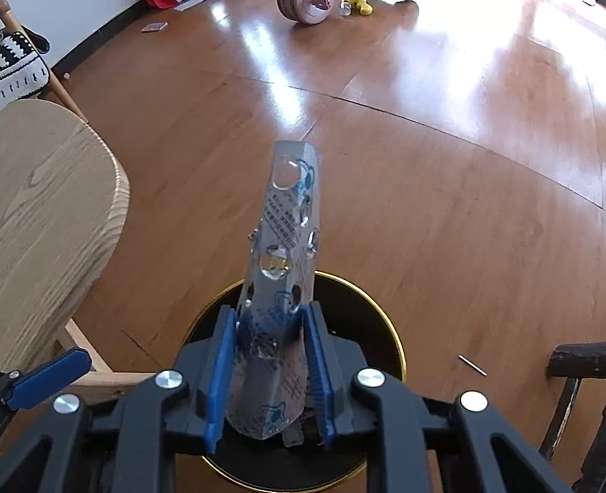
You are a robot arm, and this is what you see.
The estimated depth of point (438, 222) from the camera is 26 inches.
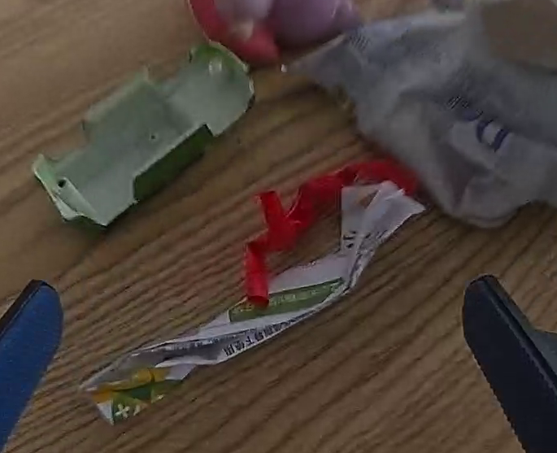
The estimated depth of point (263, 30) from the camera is 7 inches.
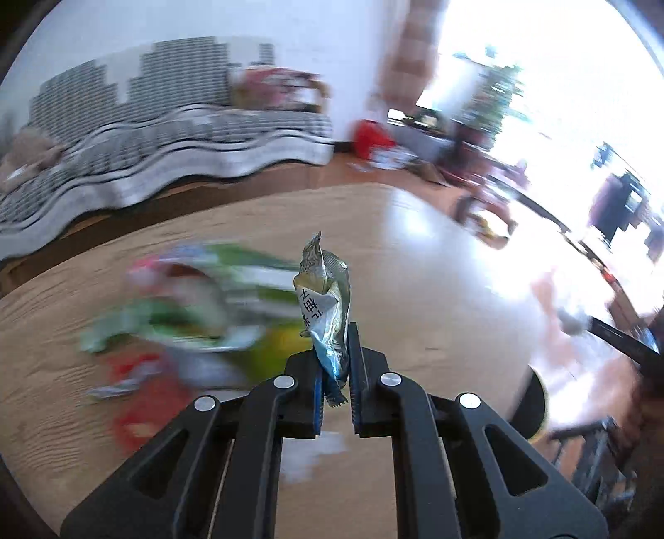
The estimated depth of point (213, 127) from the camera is 29 inches.
